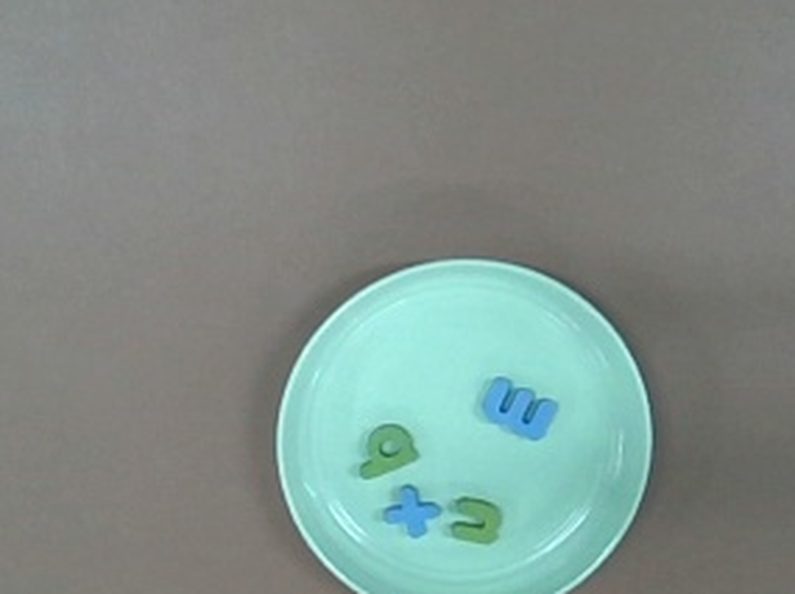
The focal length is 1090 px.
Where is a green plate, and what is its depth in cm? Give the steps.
Location: (433, 324)
Opposite edges: (277, 442), (651, 442)
Span in pixels = 651 - 277 = 374 px
True span ~ 20.0 cm
Distance from the camera = focal length * true span / span in pixels = 1090 * 20.0 / 374 = 58.3 cm
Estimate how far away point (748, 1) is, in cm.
55.9
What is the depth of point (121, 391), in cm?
59.5
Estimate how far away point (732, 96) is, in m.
0.569
